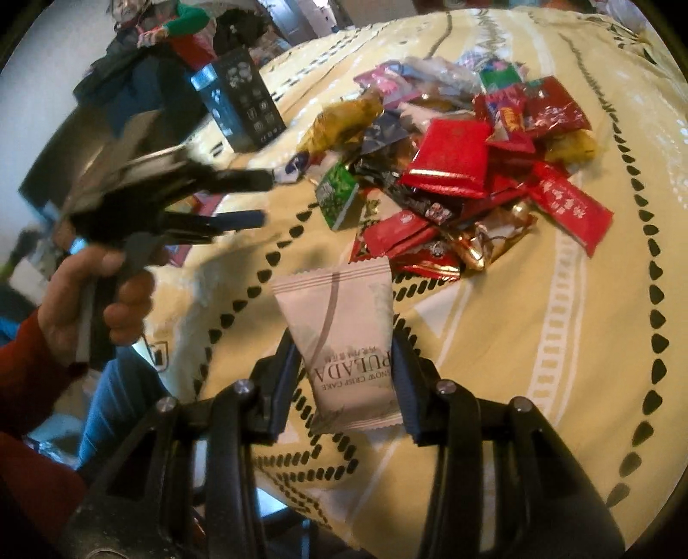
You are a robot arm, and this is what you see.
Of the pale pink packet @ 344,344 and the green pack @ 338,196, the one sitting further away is the green pack.
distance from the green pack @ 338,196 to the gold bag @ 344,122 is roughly 9 centimeters
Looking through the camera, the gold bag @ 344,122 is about 24 centimeters away.
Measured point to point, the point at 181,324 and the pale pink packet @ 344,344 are 24 centimeters apart.
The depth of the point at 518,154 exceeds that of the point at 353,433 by 3 centimeters.
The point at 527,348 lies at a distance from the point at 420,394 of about 9 centimeters.
